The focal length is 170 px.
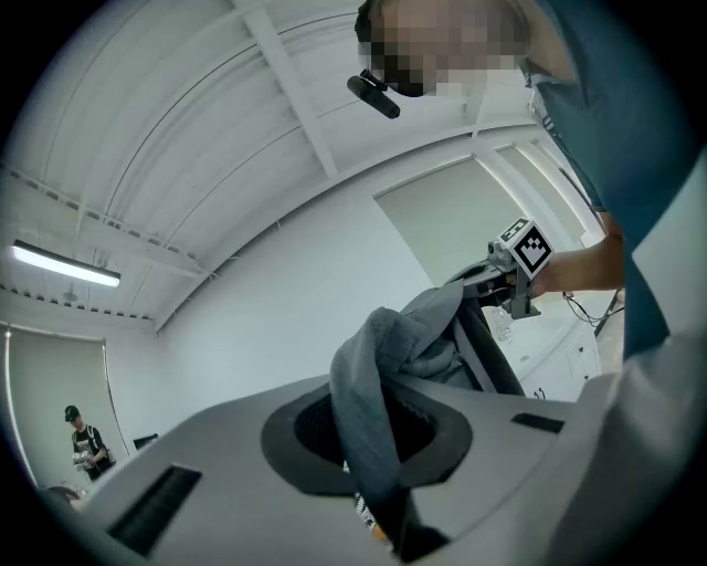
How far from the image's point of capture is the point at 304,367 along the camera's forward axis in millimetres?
1204

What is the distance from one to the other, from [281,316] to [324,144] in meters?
1.379

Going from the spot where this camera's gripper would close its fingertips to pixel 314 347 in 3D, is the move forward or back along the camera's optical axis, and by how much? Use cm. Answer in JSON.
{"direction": "forward", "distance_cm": 110.4}

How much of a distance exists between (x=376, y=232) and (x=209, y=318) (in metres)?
1.979

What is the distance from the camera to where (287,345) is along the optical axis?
1261 millimetres

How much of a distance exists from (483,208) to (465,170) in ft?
1.482

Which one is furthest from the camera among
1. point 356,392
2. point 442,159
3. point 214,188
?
point 442,159

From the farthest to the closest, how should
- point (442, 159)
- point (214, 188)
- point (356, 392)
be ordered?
1. point (442, 159)
2. point (214, 188)
3. point (356, 392)

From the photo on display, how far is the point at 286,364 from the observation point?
4.060 feet

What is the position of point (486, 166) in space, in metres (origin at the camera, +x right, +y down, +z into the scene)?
(1.336, -1.203, 1.233)

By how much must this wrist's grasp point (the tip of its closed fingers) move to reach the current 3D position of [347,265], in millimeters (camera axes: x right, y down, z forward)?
(-74, -188, 1142)

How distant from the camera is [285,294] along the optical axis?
1333mm

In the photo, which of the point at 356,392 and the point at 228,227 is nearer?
the point at 356,392

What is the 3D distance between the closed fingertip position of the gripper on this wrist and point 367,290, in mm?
1081

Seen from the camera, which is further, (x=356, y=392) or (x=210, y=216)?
(x=210, y=216)

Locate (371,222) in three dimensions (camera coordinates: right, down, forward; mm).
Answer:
(124, -484, 1274)

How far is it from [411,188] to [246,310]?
187.0 cm

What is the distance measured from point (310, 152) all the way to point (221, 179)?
29.11 inches

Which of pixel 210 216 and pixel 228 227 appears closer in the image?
pixel 210 216

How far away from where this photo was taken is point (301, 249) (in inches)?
53.63

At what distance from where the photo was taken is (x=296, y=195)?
126.4cm

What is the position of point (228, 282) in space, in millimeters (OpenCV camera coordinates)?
(-1346, -13, 1504)

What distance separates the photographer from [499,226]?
111.5 cm

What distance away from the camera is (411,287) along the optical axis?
3.680 feet

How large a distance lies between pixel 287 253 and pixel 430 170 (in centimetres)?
151.4

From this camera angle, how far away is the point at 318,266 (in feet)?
4.269

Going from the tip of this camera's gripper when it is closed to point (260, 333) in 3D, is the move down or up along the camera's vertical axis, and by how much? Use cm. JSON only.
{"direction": "down", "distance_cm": 38.9}
